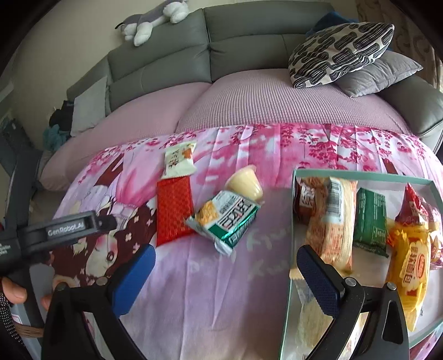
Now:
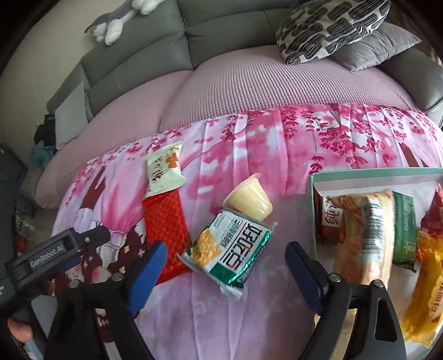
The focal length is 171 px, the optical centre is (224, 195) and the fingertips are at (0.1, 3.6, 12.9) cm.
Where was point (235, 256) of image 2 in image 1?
[229, 220]
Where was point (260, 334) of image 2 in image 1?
[243, 295]
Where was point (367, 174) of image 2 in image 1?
[344, 175]
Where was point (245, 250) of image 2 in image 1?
[237, 217]
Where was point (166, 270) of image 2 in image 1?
[171, 234]
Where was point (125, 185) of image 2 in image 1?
[142, 170]
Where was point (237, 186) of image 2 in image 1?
[237, 173]
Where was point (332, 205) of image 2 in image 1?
[308, 192]
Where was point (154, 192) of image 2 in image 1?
[168, 176]
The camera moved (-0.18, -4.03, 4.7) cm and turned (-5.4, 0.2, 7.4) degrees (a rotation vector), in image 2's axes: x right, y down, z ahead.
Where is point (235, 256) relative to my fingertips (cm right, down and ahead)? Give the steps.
Same point in image 1: (229, 220)
Lens distortion: small
Without the rotation = (229, 220) rotated by (5.4, -0.2, -7.4) degrees = (230, 203)
Parallax in y = 203 − 256 = -53 px
Pixels from centre = 203 − 195 = 8 px
Depth = (focal length × move down − pixels from centre × move ahead) ÷ parallax = (171 × (-4.03) − 8 × 4.7) ÷ (-53) = (-689.13 − 37.6) ÷ (-53) = -726.73 ÷ (-53) = 13.7 cm
Right of the camera ≈ 0.9 cm
Down from the camera ≈ 5.1 cm
From the fingertips = (right, down, depth) − fingertips = (0.9, 5.1, 13.7) − (0.1, 3.6, 12.9) = (0.8, 1.5, 0.8) cm
Between the fingers? maybe
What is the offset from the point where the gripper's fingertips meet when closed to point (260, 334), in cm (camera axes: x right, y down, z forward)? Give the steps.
Same point in image 1: (243, 295)
Lens distortion: too large to triangulate
Depth ≈ 11.1 cm
Right of the camera ≈ 3.2 cm
Down from the camera ≈ 12.4 cm
From the fingertips = (right, down, depth) − fingertips = (3.2, 12.4, 11.1) − (0.1, 3.6, 12.9) = (3.1, 8.8, -1.8) cm
Between the fingers? no
